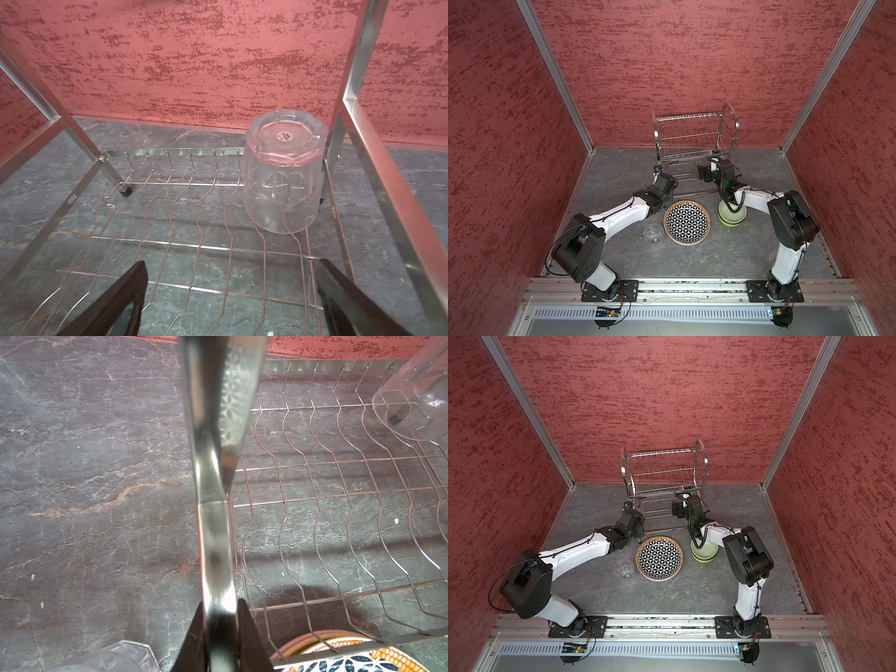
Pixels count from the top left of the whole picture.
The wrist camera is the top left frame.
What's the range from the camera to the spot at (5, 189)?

15.6 inches

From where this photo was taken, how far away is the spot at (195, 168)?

13.7 inches

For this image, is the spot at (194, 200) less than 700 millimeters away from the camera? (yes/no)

yes

